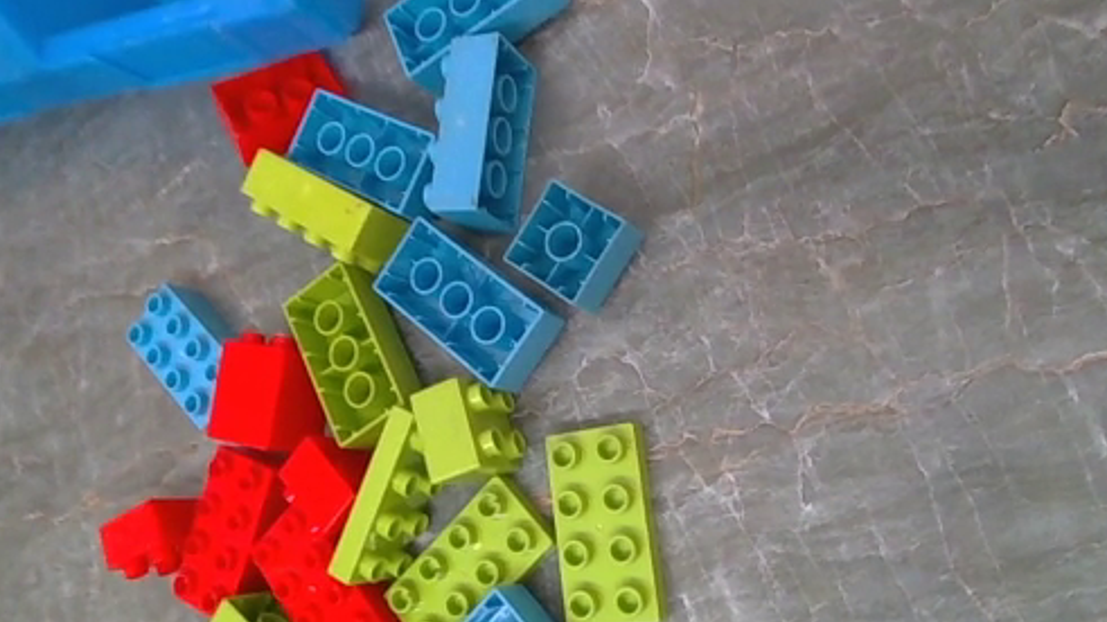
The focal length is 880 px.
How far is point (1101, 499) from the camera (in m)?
0.233
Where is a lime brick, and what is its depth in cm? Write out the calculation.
Location: (596, 523)
Edges: (556, 534), (652, 522)
Apparent span = √((652 - 556)² + (534 - 522)²) = 97 px
Physical span ≈ 3.2 cm
Depth = focal length × physical span / apparent span = 880 × 3.2 / 97 = 29.0 cm
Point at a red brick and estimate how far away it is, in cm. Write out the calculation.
Location: (280, 100)
Edges: (225, 127), (345, 87)
Apparent span = √((345 - 225)² + (127 - 87)²) = 126 px
Physical span ≈ 5.1 cm
Depth = focal length × physical span / apparent span = 880 × 5.1 / 126 = 35.6 cm
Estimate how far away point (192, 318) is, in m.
0.368
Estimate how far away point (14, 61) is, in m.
0.380
